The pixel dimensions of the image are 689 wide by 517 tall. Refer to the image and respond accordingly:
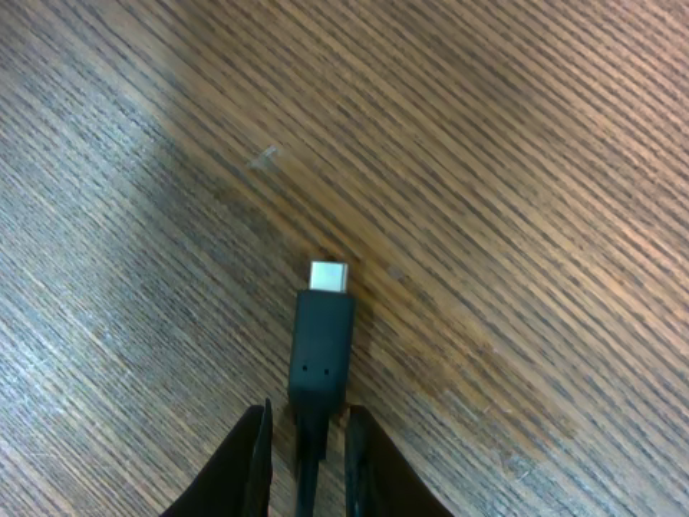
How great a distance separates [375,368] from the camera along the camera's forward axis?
0.335 ft

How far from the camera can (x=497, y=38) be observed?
104 millimetres

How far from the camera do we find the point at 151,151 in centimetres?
10.4

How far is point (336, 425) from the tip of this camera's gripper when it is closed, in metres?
0.009

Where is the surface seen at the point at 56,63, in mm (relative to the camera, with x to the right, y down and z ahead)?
(-68, -46, 104)

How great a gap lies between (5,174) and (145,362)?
0.06 meters

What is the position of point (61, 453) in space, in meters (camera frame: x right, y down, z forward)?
(-0.065, 0.045, 0.102)

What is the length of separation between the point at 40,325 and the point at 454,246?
0.314 ft

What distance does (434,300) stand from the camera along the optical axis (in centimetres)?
10.3

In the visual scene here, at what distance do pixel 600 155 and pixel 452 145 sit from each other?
0.03m

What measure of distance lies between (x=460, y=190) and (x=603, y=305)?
3.9 cm

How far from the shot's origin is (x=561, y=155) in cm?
10.4

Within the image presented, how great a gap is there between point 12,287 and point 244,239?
5.7cm

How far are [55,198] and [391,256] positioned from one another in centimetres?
7.9

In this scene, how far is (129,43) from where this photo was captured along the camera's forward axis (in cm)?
10.4

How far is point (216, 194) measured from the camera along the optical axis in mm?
103

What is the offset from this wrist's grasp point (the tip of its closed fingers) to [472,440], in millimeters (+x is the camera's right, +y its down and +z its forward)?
(35, 4, 7)

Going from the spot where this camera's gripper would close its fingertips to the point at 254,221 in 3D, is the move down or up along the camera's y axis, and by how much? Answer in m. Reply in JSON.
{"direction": "up", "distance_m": 0.043}

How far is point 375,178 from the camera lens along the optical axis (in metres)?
0.10

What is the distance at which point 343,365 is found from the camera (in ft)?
0.31

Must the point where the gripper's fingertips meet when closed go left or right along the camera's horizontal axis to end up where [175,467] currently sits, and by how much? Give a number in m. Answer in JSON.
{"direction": "left", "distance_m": 0.030}

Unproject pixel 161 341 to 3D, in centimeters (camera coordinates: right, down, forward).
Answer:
(-4.1, 1.9, 10.2)
